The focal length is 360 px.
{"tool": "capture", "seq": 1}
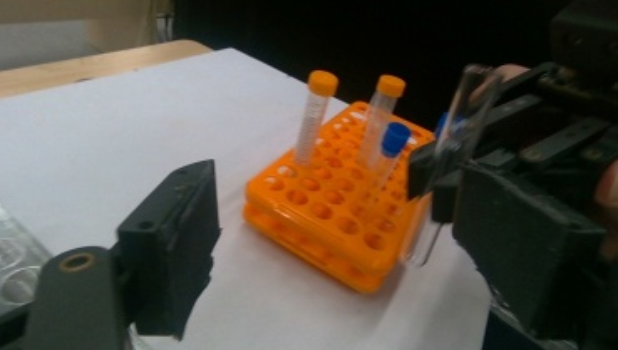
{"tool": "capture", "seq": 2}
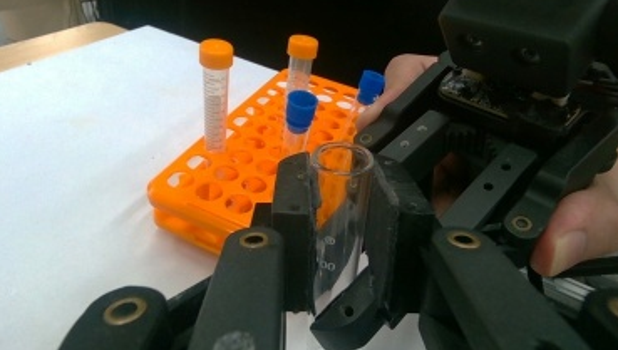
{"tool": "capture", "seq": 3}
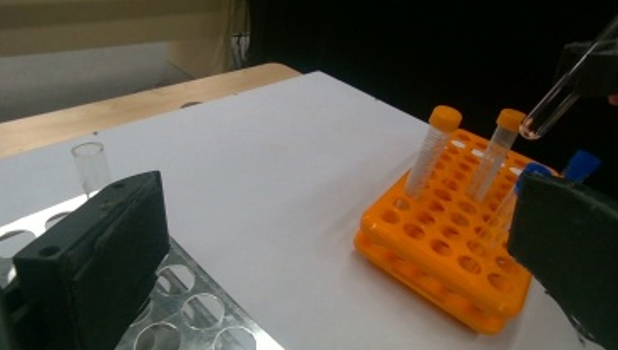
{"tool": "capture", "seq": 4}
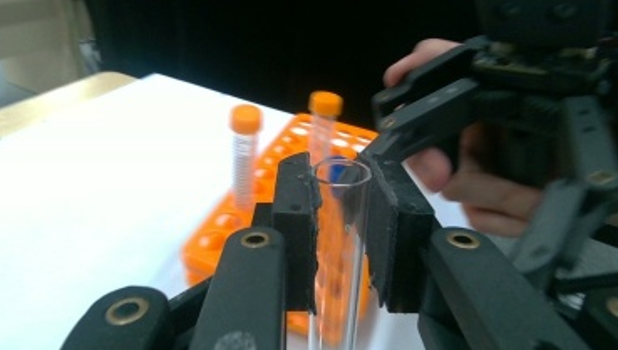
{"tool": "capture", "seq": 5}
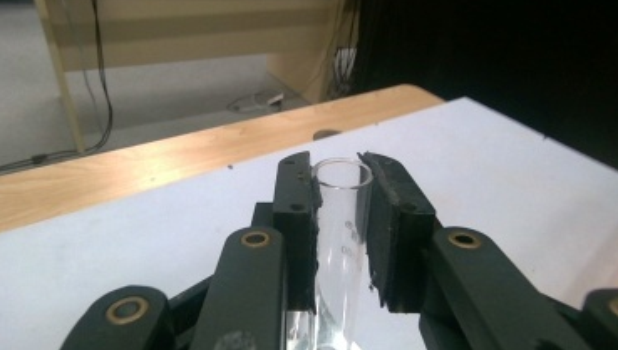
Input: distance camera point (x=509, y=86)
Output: 1.108 metres.
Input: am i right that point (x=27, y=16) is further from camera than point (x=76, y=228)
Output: Yes.
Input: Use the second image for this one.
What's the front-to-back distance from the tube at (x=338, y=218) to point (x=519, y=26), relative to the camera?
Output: 0.023 metres.
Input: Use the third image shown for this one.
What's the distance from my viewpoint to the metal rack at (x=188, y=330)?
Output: 0.161 metres.
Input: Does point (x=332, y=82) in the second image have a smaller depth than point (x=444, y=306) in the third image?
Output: No.
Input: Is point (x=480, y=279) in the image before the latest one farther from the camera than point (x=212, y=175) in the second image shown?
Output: No.
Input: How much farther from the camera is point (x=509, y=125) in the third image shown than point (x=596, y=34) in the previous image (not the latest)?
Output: 0.158 metres.
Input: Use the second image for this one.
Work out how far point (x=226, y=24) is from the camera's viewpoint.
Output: 1.231 metres.
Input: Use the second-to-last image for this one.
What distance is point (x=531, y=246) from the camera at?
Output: 0.110 metres.
